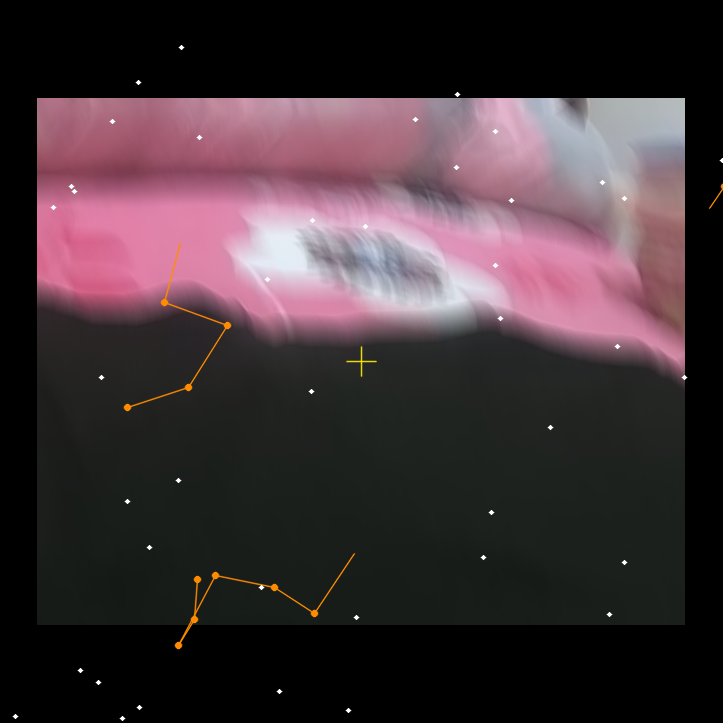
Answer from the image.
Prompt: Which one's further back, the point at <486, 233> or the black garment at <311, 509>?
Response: point at <486, 233>

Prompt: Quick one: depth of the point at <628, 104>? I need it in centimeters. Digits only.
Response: 203.7

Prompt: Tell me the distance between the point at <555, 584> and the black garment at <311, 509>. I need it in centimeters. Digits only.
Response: 7.7

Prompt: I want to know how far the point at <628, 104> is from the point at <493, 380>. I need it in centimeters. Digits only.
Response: 201.8

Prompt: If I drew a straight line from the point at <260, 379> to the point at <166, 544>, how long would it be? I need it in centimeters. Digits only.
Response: 10.5

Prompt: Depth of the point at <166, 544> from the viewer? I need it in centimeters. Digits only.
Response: 18.6

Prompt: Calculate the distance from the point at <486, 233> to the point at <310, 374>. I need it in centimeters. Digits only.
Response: 65.4

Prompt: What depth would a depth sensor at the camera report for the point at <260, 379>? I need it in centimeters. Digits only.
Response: 28.1

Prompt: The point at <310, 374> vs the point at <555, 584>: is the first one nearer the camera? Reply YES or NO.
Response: NO

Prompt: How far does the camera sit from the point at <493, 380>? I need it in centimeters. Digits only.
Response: 34.3

